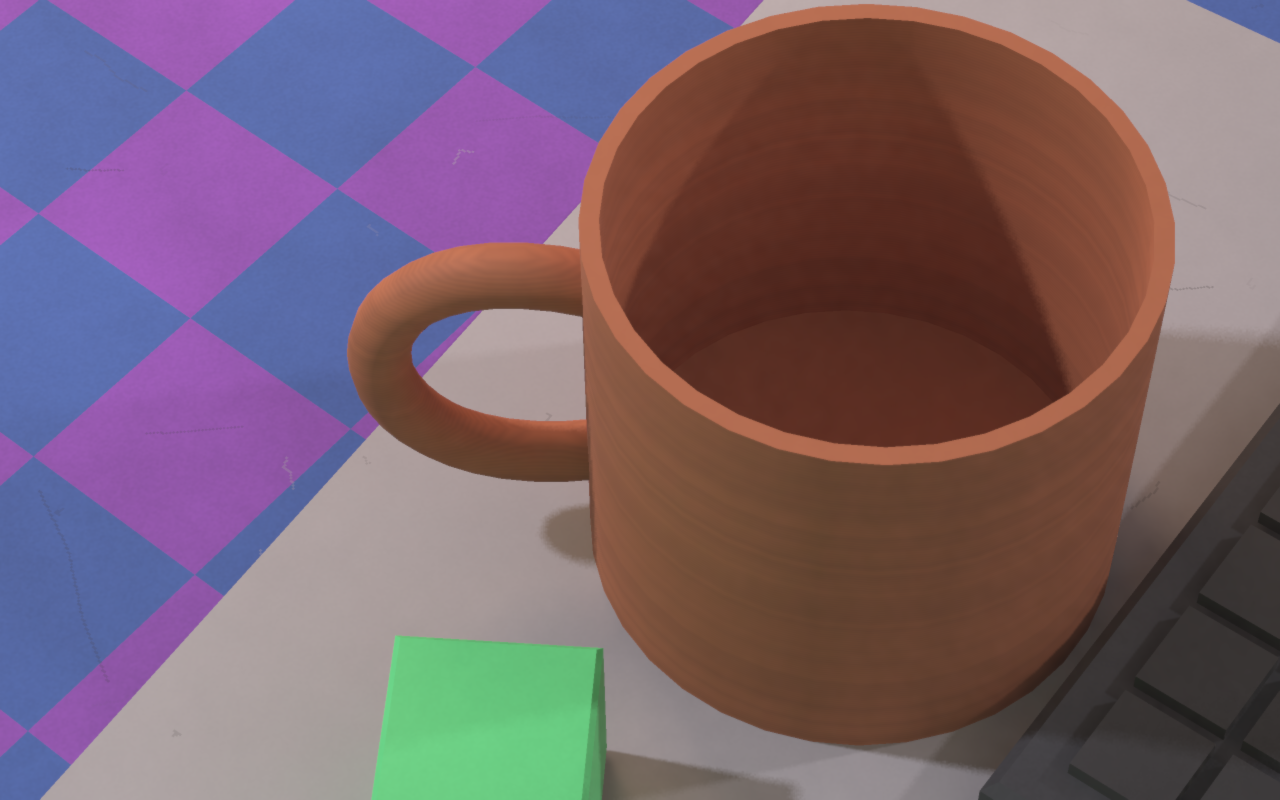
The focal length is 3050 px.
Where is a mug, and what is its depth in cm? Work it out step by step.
Location: (836, 310)
Endpoints: (609, 600), (1072, 68)
Size in pixels = sqrt((1072 - 609)^2 + (600 - 68)^2) = 705 px
Actual size: about 11.3 cm
Distance from the camera = focal length * actual size / size in pixels = 3050 * 11.3 / 705 = 48.9 cm
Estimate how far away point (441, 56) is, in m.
0.57
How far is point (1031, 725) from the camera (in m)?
0.47
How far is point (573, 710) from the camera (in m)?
0.45
